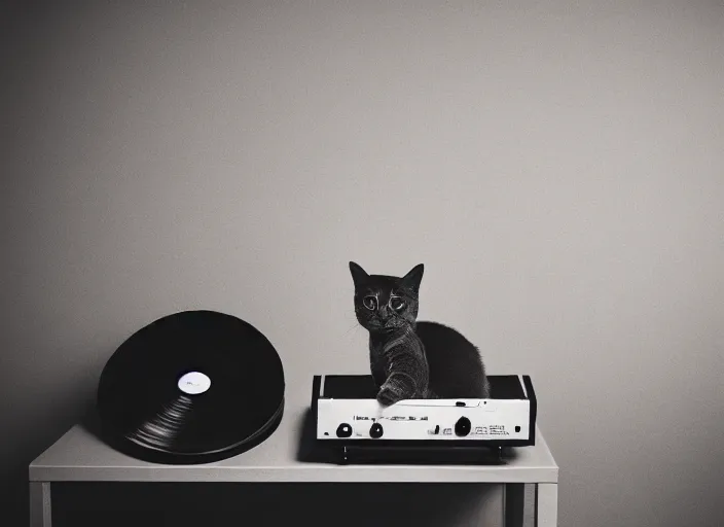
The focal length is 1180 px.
**Before I do anything, I need to know how wide the vinyl record is.**
0.30 metres

**Longest visible extent of the white table located at (x=284, y=468)?**
0.80 metres

**What's the as-the-crow-flies distance from the cat located at (x=412, y=343) to the white table located at (x=284, y=468)?**
0.28 metres

